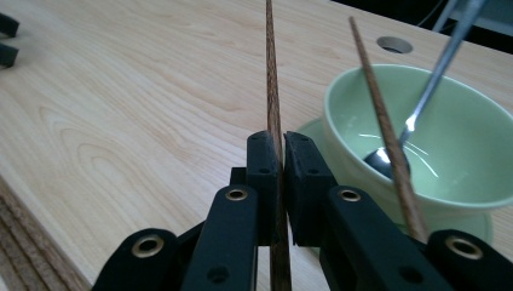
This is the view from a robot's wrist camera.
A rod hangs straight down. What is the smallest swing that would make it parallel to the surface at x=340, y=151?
8 deg

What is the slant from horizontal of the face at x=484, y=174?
79 deg

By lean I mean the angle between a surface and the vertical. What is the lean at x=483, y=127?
15 deg

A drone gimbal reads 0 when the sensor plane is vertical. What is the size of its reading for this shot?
48 deg

